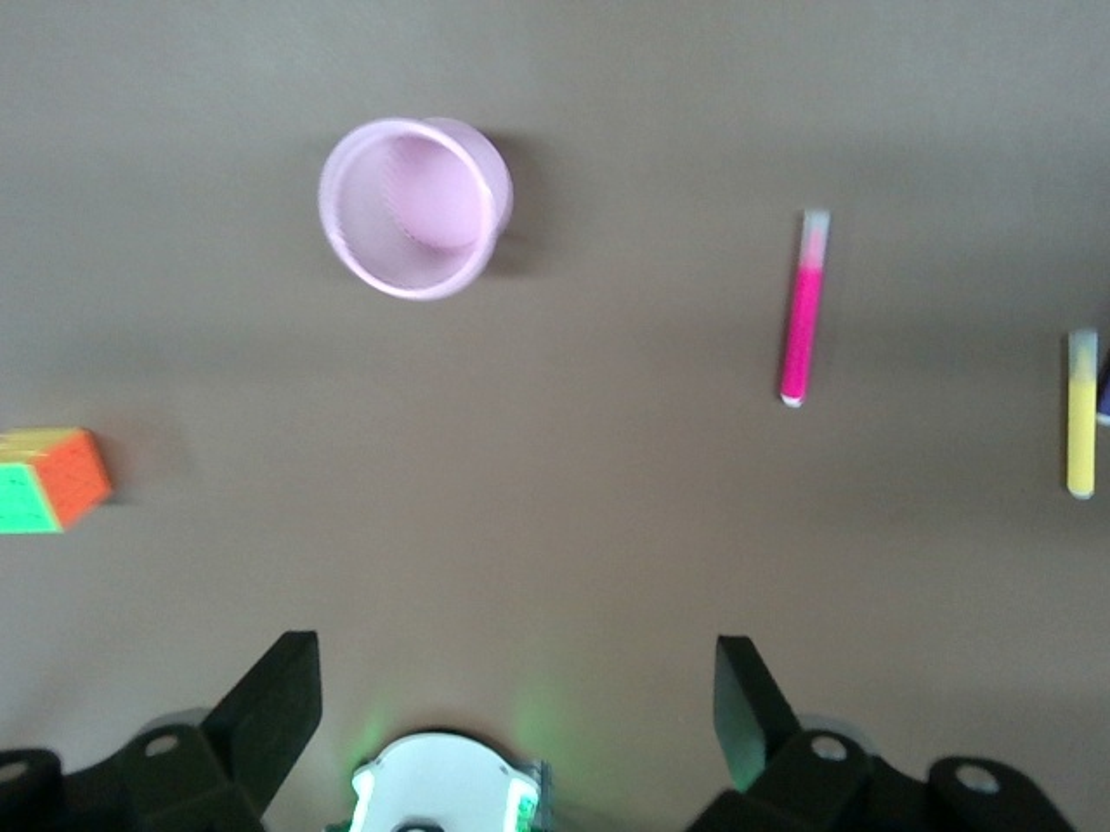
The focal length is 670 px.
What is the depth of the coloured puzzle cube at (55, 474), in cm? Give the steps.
Physical span: about 8.1 cm
Opposite edges: (55, 429), (55, 531)
Span in pixels = 531 - 429 = 102 px
Distance from the camera = focal length * physical span / span in pixels = 670 * 8.1 / 102 = 53.2 cm
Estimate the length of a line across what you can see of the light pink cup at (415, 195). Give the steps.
Physical span: about 9.0 cm
Opposite edges: (415, 120), (415, 299)
Span in pixels = 299 - 120 = 179 px
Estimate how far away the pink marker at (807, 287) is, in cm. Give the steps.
Physical span: about 13.3 cm
Opposite edges: (791, 406), (818, 210)
Span in pixels = sqrt((818 - 791)^2 + (406 - 210)^2) = 198 px
Distance from the camera = focal length * physical span / span in pixels = 670 * 13.3 / 198 = 45.0 cm
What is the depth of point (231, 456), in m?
0.533
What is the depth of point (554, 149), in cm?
41.9
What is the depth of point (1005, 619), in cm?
56.0
